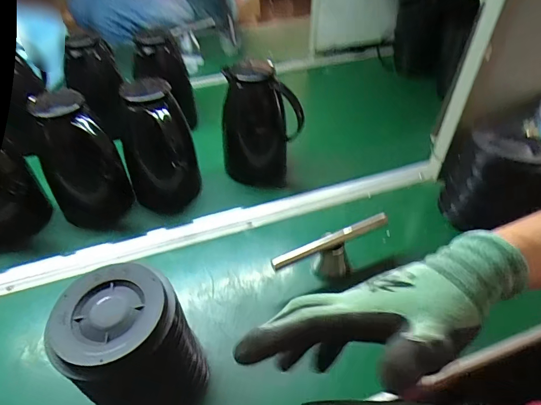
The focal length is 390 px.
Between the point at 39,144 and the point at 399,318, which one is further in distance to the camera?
the point at 39,144

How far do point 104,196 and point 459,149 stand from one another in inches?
27.24

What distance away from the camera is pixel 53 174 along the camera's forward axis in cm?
65.5

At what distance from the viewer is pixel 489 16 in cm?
58.0

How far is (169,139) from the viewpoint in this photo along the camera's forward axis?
2.069 feet

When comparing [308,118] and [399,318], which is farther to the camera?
[308,118]

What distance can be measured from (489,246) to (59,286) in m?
0.590

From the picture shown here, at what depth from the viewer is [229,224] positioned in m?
0.702

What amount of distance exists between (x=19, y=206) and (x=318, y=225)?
0.520 meters

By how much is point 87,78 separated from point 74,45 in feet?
0.205

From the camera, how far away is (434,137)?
2.499ft

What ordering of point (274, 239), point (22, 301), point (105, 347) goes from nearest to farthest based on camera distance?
point (105, 347) → point (22, 301) → point (274, 239)

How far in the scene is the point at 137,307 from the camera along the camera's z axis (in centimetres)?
38.6

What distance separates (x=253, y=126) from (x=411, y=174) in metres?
0.331

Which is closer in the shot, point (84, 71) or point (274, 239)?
point (274, 239)

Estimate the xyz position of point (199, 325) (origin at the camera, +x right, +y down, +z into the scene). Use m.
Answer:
(-0.102, 0.176, 0.560)

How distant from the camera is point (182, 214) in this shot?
2.458 ft

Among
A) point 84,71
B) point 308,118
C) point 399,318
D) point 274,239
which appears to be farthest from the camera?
point 308,118

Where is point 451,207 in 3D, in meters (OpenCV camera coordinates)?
(0.340, 0.009, 0.738)

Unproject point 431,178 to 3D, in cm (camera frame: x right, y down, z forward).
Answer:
(32.2, -4.8, 78.4)

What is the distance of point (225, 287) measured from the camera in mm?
609

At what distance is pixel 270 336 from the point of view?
0.261 m

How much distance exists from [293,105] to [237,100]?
107 mm
